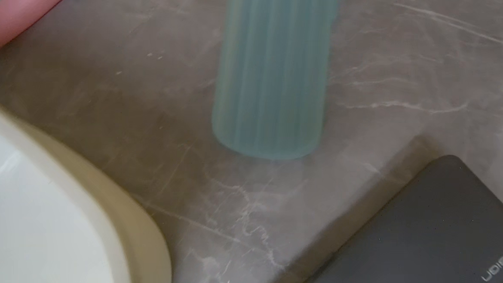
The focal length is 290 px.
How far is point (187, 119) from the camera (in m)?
0.220
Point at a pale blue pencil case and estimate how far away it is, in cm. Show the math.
Pixel: (267, 113)
Opposite edges: (226, 14), (330, 27)
Apparent size = √((330 − 226)² + (27 − 14)²) = 105 px
Real size ≈ 8.2 cm
Distance = focal length × real size ÷ apparent size = 290 × 8.2 ÷ 105 = 22.6 cm
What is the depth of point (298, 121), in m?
0.208
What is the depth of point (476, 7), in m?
0.203
